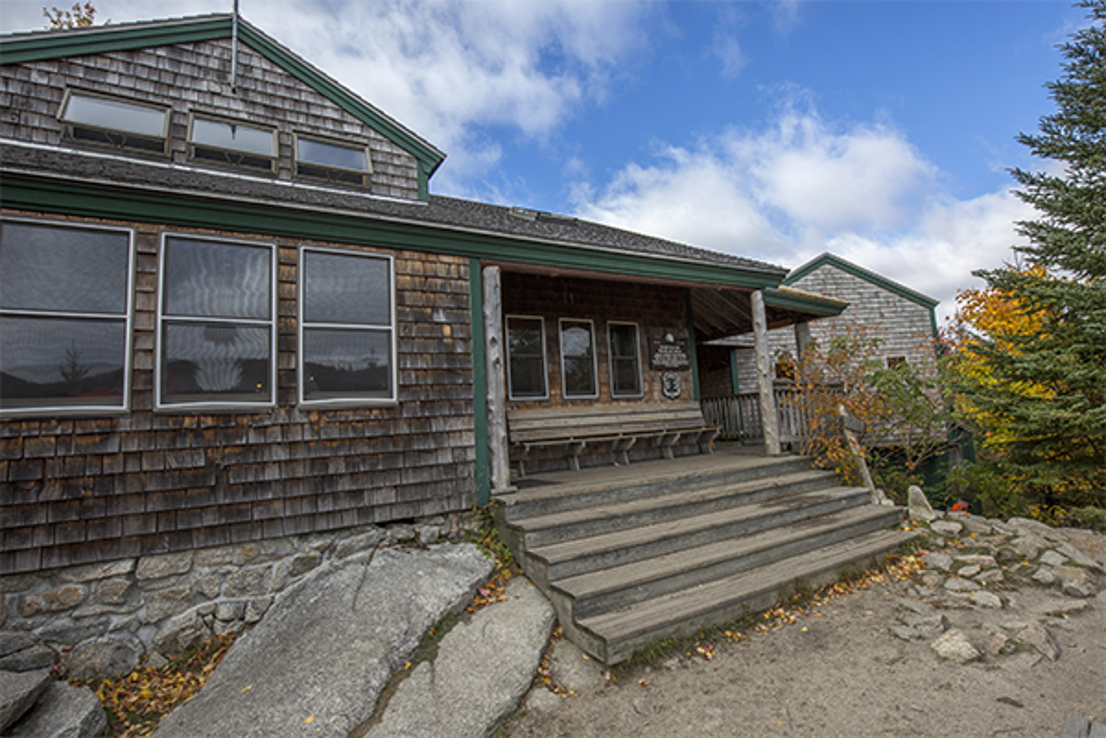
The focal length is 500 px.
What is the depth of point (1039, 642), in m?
3.575
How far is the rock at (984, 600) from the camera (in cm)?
424.6
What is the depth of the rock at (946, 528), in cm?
560.5
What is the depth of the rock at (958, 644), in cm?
346.3
